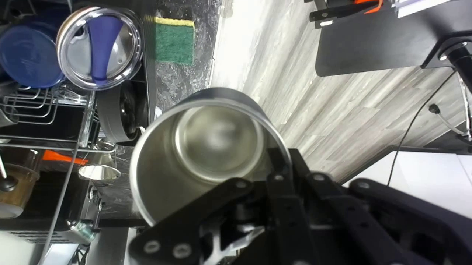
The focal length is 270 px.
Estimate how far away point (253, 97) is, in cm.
195.1
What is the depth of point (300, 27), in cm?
146.8
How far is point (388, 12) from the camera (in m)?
0.46
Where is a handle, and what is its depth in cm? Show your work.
Location: (105, 26)
Opposite edges: (90, 73), (107, 16)
Size in pixels = sqrt((107 - 90)^2 + (73 - 16)^2) = 59 px
Physical size: about 5.8 cm
Distance = focal length * physical size / size in pixels = 270 * 5.8 / 59 = 26.5 cm
